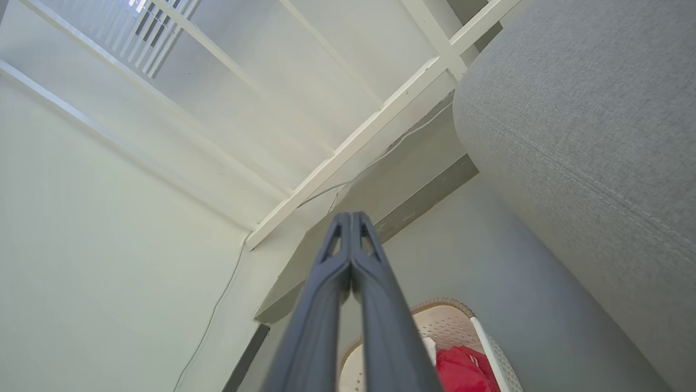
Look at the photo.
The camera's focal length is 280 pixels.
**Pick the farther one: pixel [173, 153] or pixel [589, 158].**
Pixel [173, 153]

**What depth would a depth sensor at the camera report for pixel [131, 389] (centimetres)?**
~75.0 cm

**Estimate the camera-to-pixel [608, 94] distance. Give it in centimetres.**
~19.8 cm

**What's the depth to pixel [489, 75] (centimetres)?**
~33.8 cm

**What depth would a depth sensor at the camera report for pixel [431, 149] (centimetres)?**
~78.6 cm

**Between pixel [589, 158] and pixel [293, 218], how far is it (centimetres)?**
~93.4 cm

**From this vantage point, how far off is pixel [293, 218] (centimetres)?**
~104.6 cm

